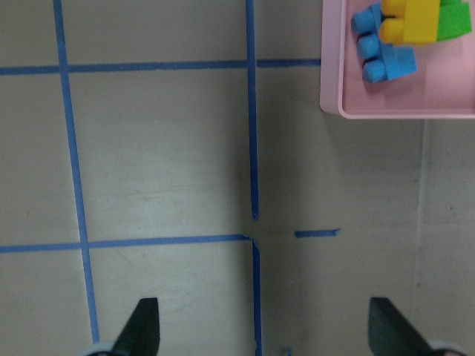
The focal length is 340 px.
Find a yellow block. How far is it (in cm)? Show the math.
Pixel: (413, 25)
Opposite edges: (383, 22), (438, 22)
Span in the image = 438 - 383 = 55 px
True span ~ 6.1 cm
Depth = focal length * true span / span in the image = 340 * 6.1 / 55 = 37.7 cm
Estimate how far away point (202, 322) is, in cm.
50.7
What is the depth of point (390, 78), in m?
0.43
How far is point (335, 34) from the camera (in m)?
0.38
